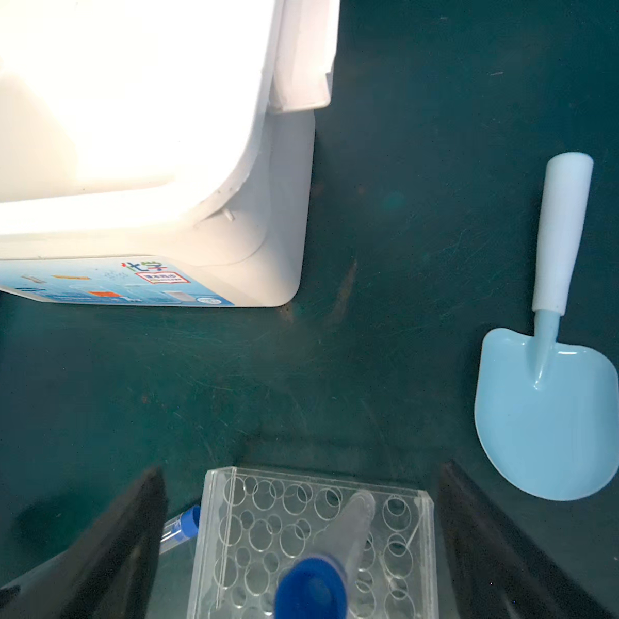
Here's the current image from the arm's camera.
Question: A point further along the ray from the blue cap seen at <312, 587> past the light blue toy shovel seen at <546, 388> lies on which side of the light blue toy shovel seen at <546, 388>, right or left?
Answer: Right

Question: If the picture were rotated 90 degrees to the left, would the blue cap seen at <312, 587> sit below or above the light blue toy shovel seen at <546, 388>?
Answer: Below

